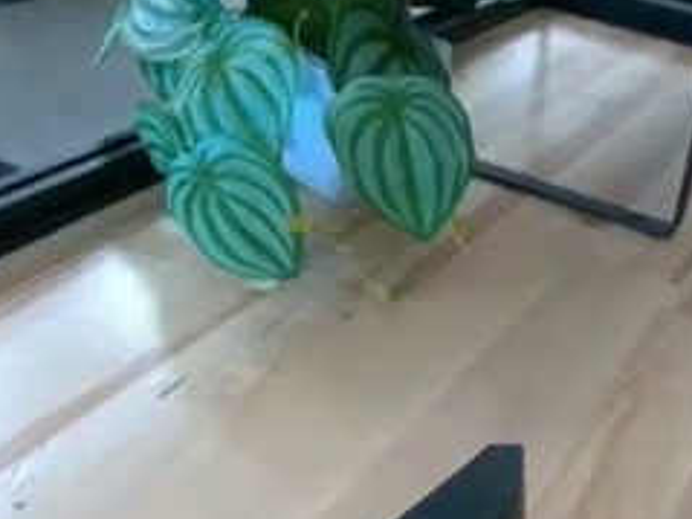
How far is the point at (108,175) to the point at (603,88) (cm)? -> Somewhere around 32.6 cm.
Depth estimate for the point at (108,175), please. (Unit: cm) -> The depth is 44.5 cm.
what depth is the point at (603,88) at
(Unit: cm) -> Around 61.1 cm.
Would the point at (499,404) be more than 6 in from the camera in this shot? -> Yes.
